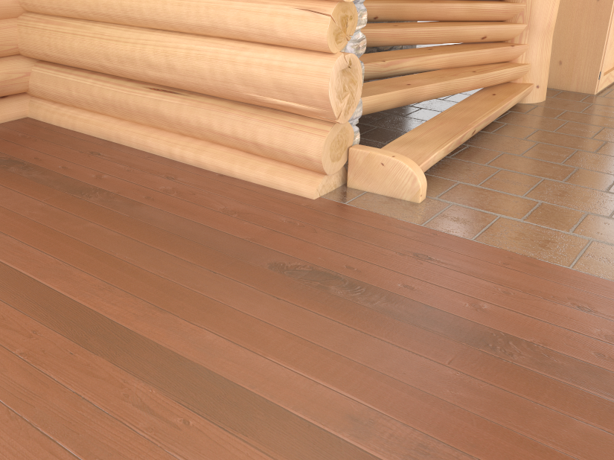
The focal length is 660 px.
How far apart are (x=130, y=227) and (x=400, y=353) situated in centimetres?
177

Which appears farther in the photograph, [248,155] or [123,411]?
[248,155]

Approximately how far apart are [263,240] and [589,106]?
170 inches

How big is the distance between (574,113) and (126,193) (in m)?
4.27

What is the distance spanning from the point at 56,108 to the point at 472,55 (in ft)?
12.0

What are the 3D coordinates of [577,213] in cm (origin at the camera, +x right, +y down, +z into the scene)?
(162, -10, 402)

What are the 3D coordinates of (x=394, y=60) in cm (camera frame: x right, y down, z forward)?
(72, -139, 541)

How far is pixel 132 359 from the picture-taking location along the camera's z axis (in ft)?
8.41

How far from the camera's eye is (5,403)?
91.0 inches

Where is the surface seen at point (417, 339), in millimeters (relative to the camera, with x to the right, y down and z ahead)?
(457, 453, 2752)

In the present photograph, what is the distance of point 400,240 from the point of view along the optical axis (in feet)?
11.8

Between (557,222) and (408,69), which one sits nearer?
(557,222)

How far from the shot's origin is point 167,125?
15.7 feet

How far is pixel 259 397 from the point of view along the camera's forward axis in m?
2.39

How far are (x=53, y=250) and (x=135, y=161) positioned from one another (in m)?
1.43

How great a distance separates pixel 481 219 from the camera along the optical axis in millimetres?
3904

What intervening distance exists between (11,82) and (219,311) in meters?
3.67

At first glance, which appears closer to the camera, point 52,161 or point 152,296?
point 152,296

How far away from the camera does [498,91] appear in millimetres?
6067

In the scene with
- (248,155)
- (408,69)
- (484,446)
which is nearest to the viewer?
(484,446)

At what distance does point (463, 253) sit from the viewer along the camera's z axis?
3.49 m

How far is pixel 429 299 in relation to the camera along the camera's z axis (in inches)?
120

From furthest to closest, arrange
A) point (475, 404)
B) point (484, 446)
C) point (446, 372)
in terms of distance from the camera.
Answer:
1. point (446, 372)
2. point (475, 404)
3. point (484, 446)
